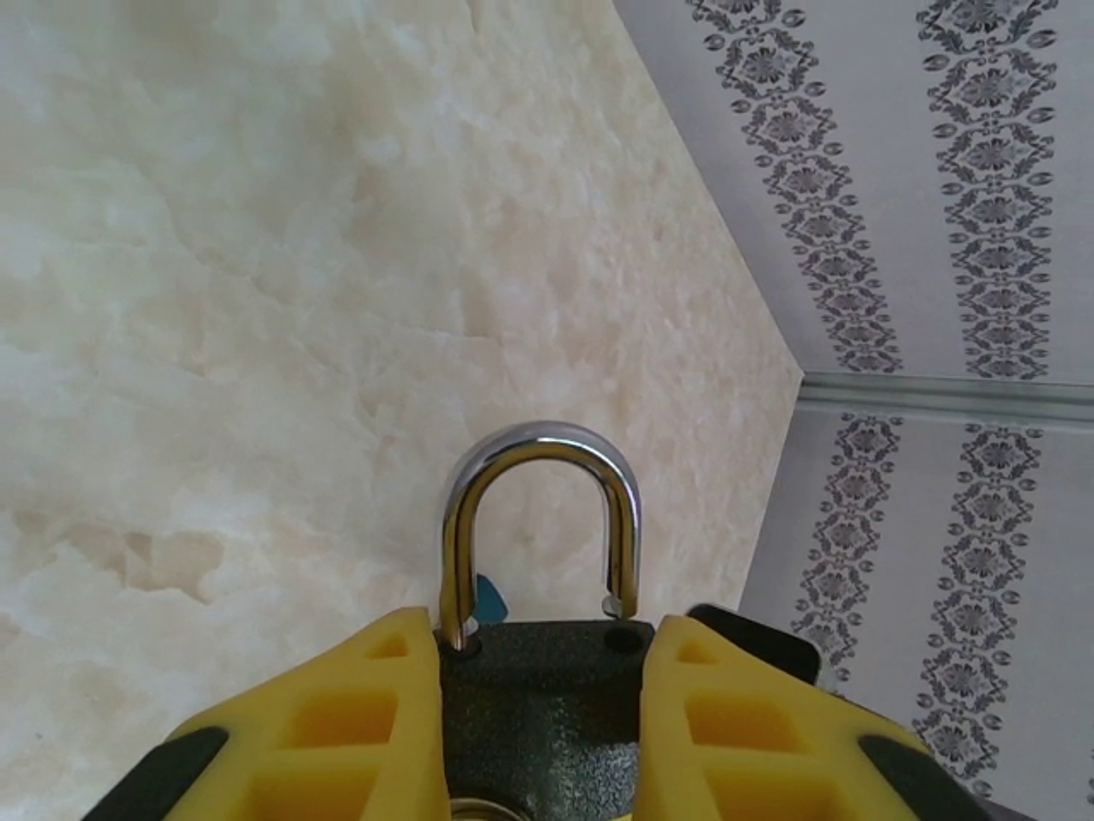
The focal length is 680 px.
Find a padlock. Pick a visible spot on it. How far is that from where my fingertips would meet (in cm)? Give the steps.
Where the fingertips would meet: pixel (541, 661), depth ~ 9.4 cm
Padlock: pixel (541, 696), depth ~ 8.5 cm
Ahead = object depth - fingertip depth = 8.5 - 9.4 = -0.9 cm
Right of the fingertips ~ 0.0 cm
Down from the fingertips ~ 0.1 cm
Straight-line distance = sqrt(ahead**2 + right**2 + down**2) = sqrt((-0.9)**2 + 0.0**2 + 0.1**2) = 0.9 cm
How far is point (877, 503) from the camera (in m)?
0.764
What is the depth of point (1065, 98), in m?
0.433
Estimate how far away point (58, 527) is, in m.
0.234
